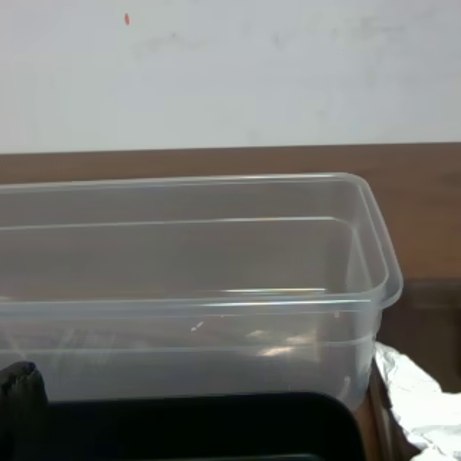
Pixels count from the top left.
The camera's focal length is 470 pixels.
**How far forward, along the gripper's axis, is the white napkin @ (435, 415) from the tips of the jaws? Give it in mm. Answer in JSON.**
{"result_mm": 109}

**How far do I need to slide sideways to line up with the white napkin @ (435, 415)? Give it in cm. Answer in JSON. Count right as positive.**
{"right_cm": 9.6}

